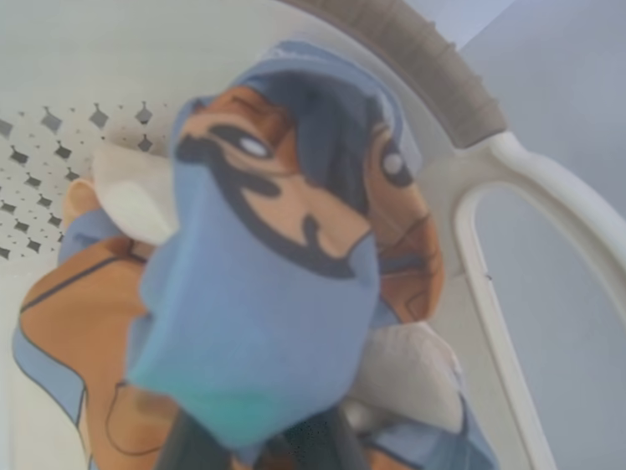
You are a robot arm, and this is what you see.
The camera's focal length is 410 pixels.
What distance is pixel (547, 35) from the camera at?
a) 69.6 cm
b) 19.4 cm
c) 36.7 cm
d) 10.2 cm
c)
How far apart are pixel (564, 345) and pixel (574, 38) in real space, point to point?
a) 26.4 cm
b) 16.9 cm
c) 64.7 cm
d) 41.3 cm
a)
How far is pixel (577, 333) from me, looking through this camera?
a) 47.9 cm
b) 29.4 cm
b)
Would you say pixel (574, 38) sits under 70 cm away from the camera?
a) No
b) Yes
b)
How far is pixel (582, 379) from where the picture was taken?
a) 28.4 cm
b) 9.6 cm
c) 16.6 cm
a)
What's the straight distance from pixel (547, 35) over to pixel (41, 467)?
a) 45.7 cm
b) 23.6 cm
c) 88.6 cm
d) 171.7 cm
a)
